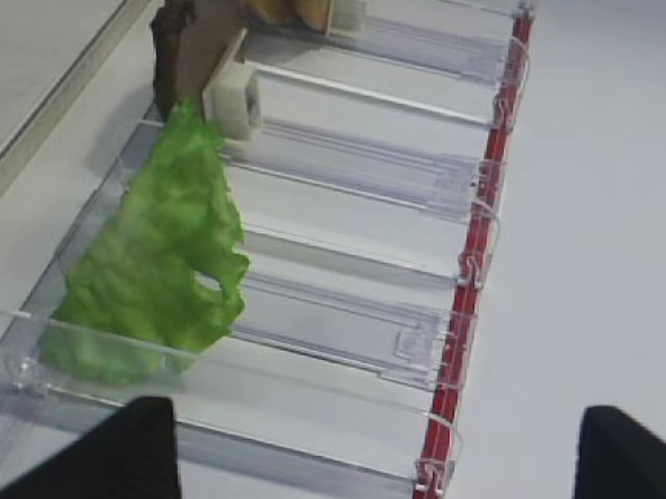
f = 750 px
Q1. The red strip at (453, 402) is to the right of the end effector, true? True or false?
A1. true

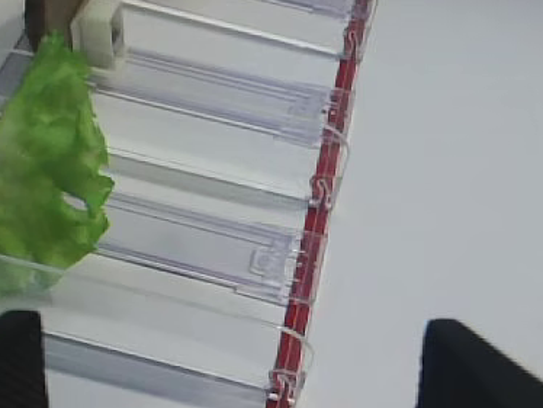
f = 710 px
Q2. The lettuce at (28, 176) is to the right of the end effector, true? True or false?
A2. false

